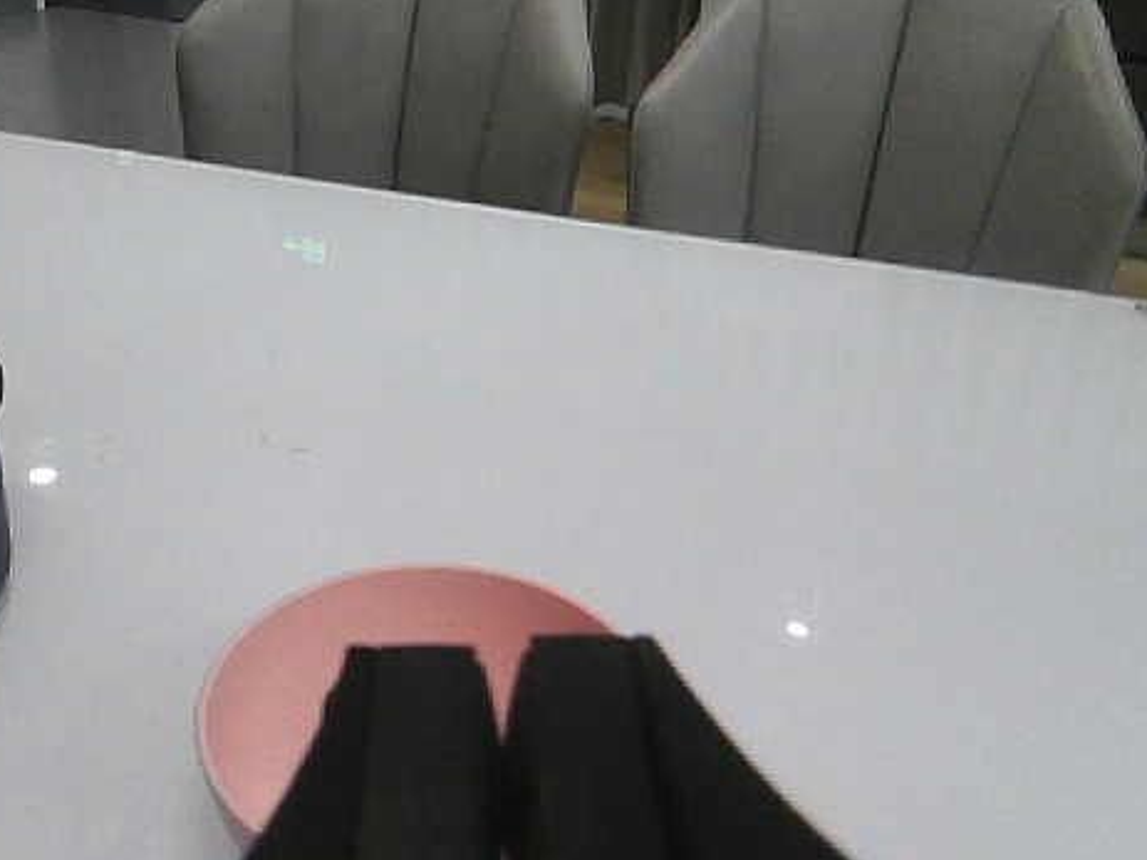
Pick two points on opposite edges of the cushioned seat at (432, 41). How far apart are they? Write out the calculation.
Real size ≈ 41.5 cm
Edges: (202, 9), (589, 64)
Apparent size = √((589 - 202)² + (64 - 9)²) = 391 px
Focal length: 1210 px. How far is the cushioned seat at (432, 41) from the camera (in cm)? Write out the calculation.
Distance = focal length × real size / apparent size = 1210 × 41.5 / 391 = 128.4 cm
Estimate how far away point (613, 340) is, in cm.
73.4
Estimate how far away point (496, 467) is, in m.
0.595
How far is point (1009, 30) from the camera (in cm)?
113.5
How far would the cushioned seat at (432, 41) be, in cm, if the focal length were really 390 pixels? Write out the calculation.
Distance = focal length × real size / apparent size = 390 × 41.5 / 391 = 41.4 cm
